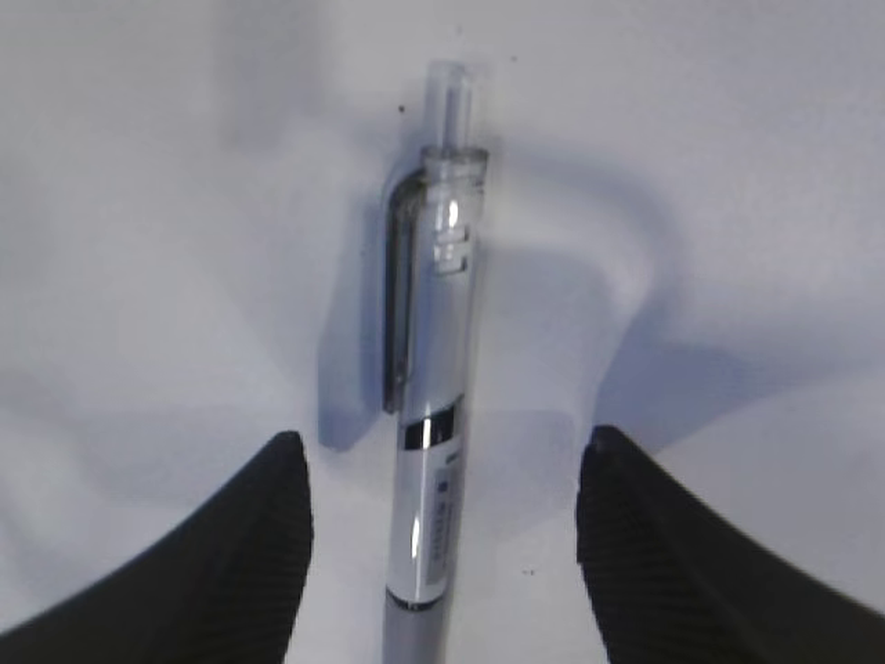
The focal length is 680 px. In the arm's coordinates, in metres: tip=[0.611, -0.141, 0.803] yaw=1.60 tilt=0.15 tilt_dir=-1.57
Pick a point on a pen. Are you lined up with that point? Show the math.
Pen: pixel (436, 417)
Spot straight below the gripper: (438, 448)
Offset right in the image ≈ -0.001 m
Offset up in the image ≈ 0.008 m
Image right, in the arm's axes = (cos(yaw), sin(yaw)) = (cos(1.60), sin(1.60)) = (-0.029, 1.000)
Image up, in the arm's axes = (-sin(yaw), cos(yaw)) = (-1.000, -0.029)
Move = offset right · image right + offset up · image up = -0.001 · (-0.029, 1.000) + 0.008 · (-1.000, -0.029) = (-0.008, -0.001) m
Goal = tip + move = (0.611, -0.141) + (-0.008, -0.001) = (0.603, -0.142) m
Length of the move = √((-0.008)² + (-0.001)²) = 0.008 m
Lined up (within 0.02 m)? 0.008 < 0.02, so yes
